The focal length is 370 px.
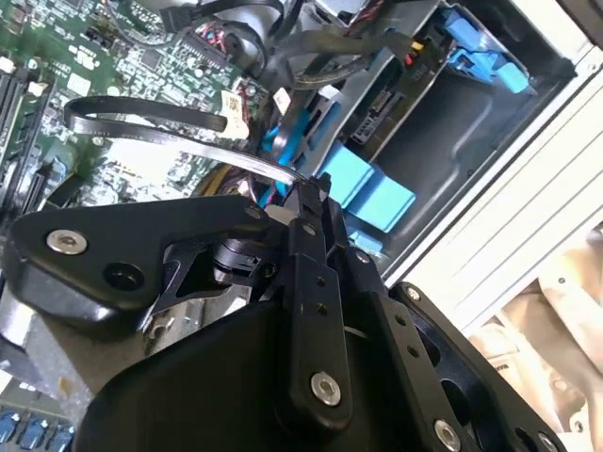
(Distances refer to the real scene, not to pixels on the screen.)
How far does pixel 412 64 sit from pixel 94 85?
234mm

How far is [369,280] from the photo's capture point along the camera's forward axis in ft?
0.364

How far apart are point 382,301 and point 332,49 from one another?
0.082 meters

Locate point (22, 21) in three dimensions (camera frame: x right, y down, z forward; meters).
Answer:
(-0.188, -0.138, 0.249)

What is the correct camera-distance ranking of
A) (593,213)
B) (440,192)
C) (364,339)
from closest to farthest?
(364,339) → (440,192) → (593,213)

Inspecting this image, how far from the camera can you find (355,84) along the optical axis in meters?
0.194

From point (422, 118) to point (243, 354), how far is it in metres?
0.229

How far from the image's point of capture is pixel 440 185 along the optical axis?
0.210 meters

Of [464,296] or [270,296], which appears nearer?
[270,296]

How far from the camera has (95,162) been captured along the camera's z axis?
301 mm

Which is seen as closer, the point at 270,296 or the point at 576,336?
the point at 270,296

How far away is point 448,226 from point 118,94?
25.1 cm

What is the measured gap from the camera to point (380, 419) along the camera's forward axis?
0.070m

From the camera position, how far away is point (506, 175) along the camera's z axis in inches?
14.70

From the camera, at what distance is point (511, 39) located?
159 mm

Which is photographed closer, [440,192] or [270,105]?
[440,192]

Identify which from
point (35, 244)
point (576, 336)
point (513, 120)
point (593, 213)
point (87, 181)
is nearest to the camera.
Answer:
point (35, 244)

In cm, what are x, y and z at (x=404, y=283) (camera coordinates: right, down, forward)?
(3.3, 1.8, 11.6)

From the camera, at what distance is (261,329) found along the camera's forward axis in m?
0.080

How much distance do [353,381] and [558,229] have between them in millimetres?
439

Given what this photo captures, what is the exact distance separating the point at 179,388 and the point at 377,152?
0.501 feet

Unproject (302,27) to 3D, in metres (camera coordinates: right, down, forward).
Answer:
(0.002, -0.152, 0.285)

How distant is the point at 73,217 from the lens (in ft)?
0.244
